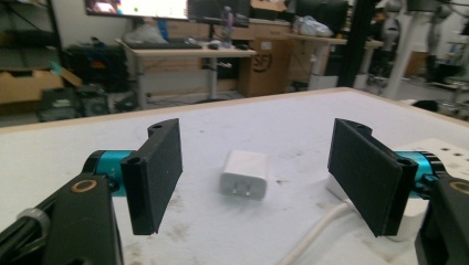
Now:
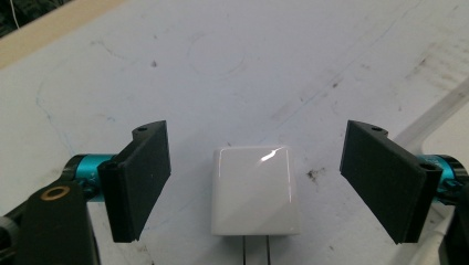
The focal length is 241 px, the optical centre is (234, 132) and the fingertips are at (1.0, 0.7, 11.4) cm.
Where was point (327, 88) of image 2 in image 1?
[294, 155]
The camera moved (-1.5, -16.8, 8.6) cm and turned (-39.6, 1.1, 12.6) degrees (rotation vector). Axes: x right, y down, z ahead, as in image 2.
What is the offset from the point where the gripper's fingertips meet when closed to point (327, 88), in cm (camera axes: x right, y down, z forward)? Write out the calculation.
Match in image 1: (294, 155)
Lens distortion: small
With the camera's turn undone = (294, 155) rotated by (39.6, -1.1, -12.6) degrees = (285, -48)
Disparity in y = -48 − 88 = -136 px
Pixels from centre = -48 − 132 = -180 px
Depth = (focal length × move down − pixels from centre × move ahead) ÷ disparity = (241 × (-16.8) − (-180) × 8.6) ÷ (-136) = (-4048.8 − (-1548)) ÷ (-136) = -2500.8 ÷ (-136) = 18.4 cm
Right of the camera = (x − centre x) × depth ÷ focal length = (327 − 234) × 18.4 ÷ 241 = 7.1 cm
Down from the camera = (y − centre y) × depth ÷ focal length = (88 − 132) × 18.4 ÷ 241 = -3.4 cm
From the fingertips = (right, down, depth) − fingertips = (7.1, -3.4, 18.4) − (1.0, 0.7, 11.4) = (6.1, -4.1, 7.0) cm
Between the fingers? no
